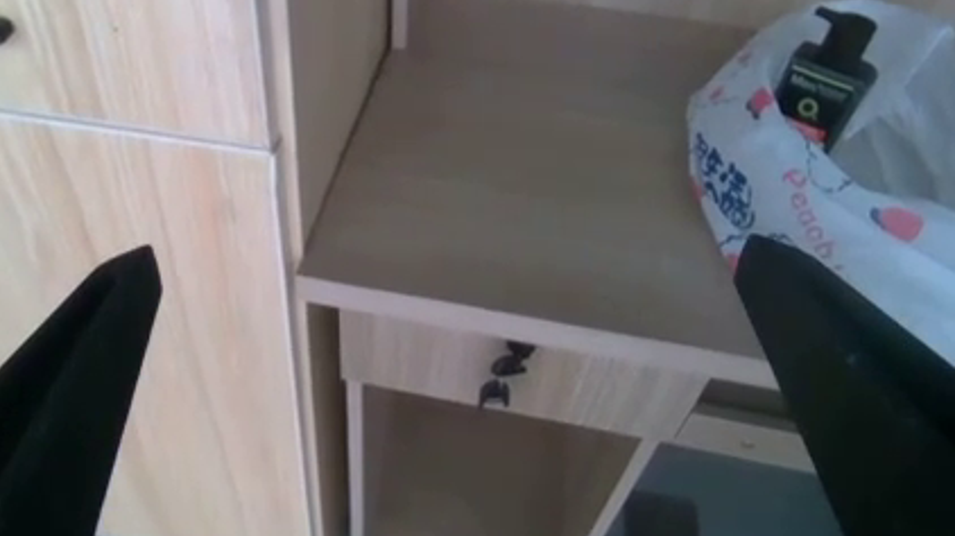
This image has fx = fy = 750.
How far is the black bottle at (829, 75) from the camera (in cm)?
53.2
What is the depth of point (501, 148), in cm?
62.6
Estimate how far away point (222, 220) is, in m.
0.50
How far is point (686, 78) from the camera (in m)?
0.69
